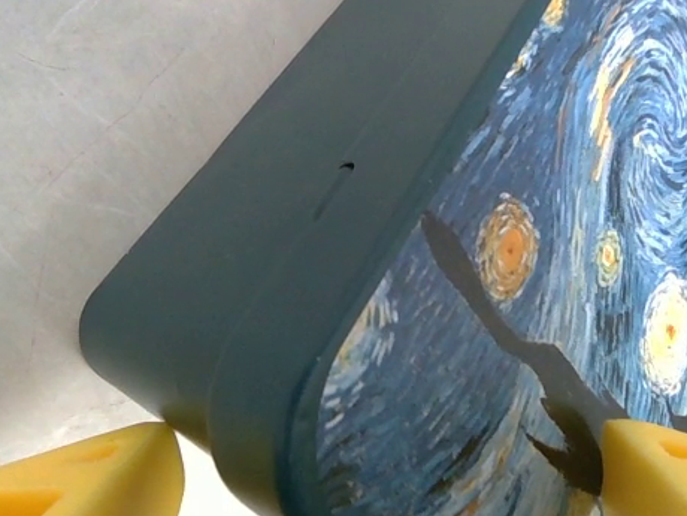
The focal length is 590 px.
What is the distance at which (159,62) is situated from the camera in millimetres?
120

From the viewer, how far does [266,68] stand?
135mm

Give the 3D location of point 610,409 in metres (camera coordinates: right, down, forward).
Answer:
(0.044, 0.025, 0.096)

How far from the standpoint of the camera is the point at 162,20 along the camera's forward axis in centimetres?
12.0

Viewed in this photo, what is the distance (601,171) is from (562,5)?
0.084 ft

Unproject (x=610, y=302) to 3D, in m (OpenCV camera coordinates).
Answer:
(0.043, 0.007, 0.093)

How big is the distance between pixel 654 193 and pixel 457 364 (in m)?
0.055

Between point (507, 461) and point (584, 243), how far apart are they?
0.034 m

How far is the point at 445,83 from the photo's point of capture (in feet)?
0.250

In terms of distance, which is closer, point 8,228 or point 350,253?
point 350,253

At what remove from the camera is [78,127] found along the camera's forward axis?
111 mm

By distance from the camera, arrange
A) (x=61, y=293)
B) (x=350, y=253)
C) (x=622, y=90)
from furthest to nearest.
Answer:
(x=61, y=293)
(x=622, y=90)
(x=350, y=253)

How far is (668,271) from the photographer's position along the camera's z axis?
10.5 cm

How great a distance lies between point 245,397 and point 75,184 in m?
0.067

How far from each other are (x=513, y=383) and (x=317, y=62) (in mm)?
80

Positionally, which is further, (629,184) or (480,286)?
(629,184)

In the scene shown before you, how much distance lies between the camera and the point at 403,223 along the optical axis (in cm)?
6.5

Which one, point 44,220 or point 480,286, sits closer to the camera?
point 480,286

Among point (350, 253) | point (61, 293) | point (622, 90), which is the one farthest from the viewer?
point (61, 293)

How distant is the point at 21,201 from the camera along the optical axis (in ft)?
0.349

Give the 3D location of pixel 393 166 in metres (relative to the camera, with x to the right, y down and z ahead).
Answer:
(0.006, -0.011, 0.072)

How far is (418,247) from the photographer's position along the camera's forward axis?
0.066 metres

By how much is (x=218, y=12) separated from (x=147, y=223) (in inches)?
1.91
